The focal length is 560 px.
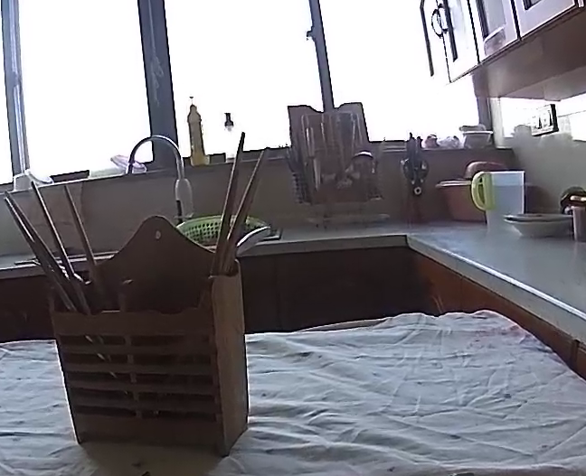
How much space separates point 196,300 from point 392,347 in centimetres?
28.6

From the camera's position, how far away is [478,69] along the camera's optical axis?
1524 millimetres

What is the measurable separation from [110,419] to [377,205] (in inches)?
59.85

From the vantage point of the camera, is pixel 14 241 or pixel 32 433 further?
pixel 14 241

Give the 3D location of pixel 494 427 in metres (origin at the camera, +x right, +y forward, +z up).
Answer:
(0.167, 0.411, -0.145)

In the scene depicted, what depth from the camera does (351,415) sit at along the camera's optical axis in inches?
18.07

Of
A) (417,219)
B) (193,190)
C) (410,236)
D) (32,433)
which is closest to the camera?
(32,433)

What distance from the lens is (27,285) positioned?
1475mm

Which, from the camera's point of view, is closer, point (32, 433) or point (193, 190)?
point (32, 433)

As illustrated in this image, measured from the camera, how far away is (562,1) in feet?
3.077

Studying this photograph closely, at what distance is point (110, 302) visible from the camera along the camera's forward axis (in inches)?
18.16

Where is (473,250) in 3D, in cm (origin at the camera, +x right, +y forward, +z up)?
(36.1, 107.5, -1.8)

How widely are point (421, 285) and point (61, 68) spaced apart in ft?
5.734

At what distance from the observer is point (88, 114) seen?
2.181 metres

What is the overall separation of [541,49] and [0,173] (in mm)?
2115

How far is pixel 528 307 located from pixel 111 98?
6.375ft

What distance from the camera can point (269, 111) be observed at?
2.172 m

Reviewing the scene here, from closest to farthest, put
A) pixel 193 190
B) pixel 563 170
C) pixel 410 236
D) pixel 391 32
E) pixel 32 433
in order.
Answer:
pixel 32 433 → pixel 410 236 → pixel 563 170 → pixel 193 190 → pixel 391 32

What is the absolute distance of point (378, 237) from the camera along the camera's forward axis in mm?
1480

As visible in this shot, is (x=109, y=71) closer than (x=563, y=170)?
No

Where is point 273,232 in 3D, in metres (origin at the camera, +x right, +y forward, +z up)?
(-0.058, 1.674, 0.016)

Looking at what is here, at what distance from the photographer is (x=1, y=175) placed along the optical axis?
7.171 ft

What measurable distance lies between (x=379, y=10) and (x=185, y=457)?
212.1 centimetres
